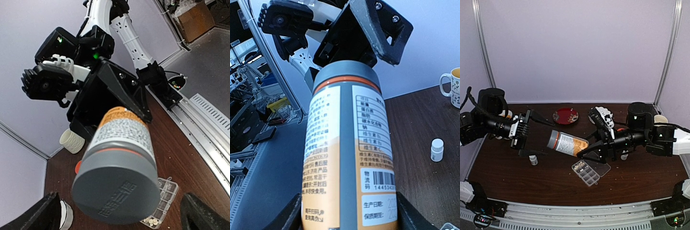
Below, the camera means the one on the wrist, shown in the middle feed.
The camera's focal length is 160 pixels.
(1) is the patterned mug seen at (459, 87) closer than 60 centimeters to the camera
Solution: Yes.
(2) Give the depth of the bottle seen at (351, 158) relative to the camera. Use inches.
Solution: 2.6 inches.
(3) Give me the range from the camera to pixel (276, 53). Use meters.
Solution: 0.623 meters.
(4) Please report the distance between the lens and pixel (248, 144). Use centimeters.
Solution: 235.6 centimeters.
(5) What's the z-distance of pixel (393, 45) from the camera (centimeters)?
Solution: 11.2 centimeters.
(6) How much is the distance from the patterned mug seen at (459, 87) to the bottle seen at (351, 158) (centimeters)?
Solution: 50.5 centimeters.
